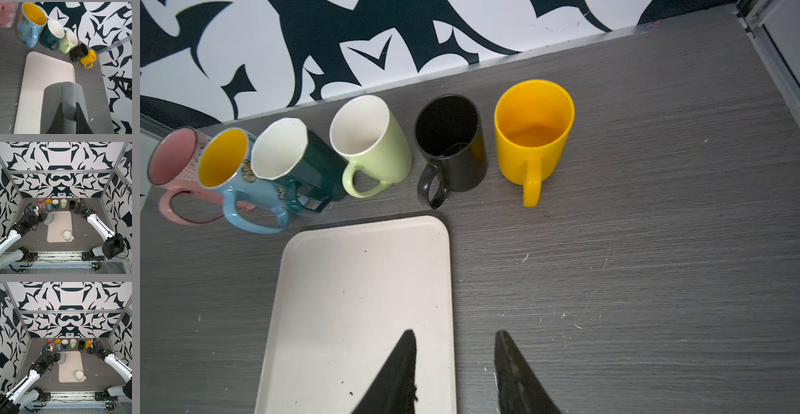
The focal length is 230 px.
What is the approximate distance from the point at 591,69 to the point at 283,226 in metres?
0.532

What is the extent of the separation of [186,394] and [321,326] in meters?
0.240

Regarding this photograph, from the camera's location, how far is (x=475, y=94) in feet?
1.290

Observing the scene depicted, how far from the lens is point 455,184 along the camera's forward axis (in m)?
0.317

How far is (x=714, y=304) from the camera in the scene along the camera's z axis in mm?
242

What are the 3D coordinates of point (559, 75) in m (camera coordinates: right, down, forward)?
(0.166, -0.198, 0.367)

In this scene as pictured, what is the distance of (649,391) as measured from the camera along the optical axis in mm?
233

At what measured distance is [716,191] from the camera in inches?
10.71

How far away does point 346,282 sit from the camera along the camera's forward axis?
1.110 ft

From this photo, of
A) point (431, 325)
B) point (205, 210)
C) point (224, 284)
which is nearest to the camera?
point (431, 325)

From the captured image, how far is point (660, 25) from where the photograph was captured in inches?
14.16

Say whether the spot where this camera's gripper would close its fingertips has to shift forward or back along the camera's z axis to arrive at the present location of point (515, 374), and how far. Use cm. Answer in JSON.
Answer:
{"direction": "back", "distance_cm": 2.2}

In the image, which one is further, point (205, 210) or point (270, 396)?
point (205, 210)

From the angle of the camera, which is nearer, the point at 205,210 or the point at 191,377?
the point at 191,377

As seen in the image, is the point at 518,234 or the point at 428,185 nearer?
the point at 428,185

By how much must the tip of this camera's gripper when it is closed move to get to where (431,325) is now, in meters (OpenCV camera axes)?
(-0.029, 0.088, 0.200)

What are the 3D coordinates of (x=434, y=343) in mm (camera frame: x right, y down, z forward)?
(-25, 156, 288)

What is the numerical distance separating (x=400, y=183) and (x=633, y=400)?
37.5 centimetres

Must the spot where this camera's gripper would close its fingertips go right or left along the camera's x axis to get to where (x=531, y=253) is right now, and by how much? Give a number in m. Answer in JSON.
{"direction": "right", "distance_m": 0.100}

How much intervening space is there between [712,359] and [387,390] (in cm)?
33.3

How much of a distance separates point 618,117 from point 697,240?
17.3 cm

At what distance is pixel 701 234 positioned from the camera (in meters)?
0.263

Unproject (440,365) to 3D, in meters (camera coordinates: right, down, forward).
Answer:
(-0.018, 0.176, 0.279)

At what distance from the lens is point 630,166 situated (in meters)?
0.302

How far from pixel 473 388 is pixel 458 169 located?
0.239 metres

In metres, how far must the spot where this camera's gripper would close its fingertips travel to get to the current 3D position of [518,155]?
0.198

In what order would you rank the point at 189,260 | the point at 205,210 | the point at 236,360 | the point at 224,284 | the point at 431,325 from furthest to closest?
the point at 205,210
the point at 189,260
the point at 224,284
the point at 236,360
the point at 431,325
